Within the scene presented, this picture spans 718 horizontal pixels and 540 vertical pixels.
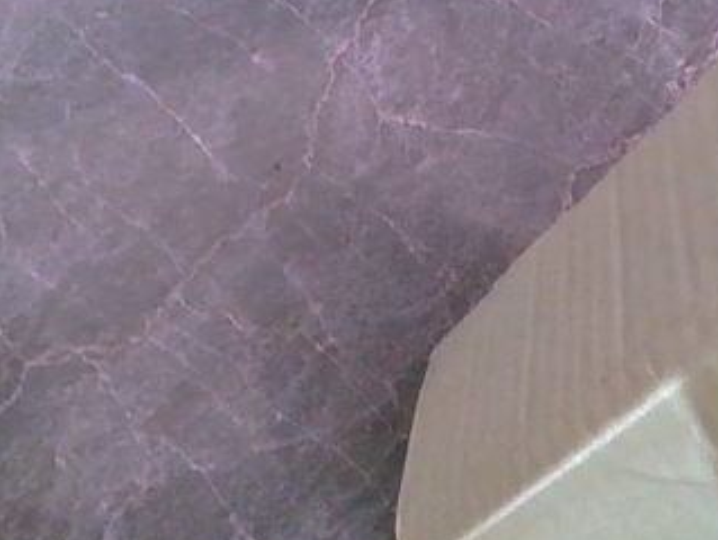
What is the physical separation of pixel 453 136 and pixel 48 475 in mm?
87

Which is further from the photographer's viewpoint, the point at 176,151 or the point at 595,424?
the point at 176,151

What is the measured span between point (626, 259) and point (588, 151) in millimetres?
73

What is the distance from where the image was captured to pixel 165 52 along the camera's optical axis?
0.463ft

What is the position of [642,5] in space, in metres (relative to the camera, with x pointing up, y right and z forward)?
(0.056, 0.060, 0.183)

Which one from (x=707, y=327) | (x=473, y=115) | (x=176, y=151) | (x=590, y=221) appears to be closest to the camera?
(x=707, y=327)

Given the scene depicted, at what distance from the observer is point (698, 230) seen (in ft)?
0.308

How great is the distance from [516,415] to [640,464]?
0.023m

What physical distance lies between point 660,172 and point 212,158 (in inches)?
2.75

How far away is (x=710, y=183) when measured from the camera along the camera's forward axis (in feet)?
0.315

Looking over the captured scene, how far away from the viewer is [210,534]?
0.445ft

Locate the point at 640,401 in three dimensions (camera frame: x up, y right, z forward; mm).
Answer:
(-14, 29, 89)

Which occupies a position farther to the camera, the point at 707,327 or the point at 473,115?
the point at 473,115

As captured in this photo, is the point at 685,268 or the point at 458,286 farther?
the point at 458,286

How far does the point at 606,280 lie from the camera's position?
107mm

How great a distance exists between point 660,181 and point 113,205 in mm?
79

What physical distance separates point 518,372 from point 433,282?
0.041 m

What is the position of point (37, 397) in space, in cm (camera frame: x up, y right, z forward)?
(-1.8, -4.5, 12.9)

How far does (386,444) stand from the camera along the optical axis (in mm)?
149

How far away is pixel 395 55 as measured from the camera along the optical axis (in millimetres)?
158

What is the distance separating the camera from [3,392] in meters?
0.127

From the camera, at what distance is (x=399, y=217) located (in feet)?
0.506

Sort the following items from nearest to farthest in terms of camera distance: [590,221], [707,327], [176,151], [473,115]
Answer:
[707,327] → [590,221] → [176,151] → [473,115]
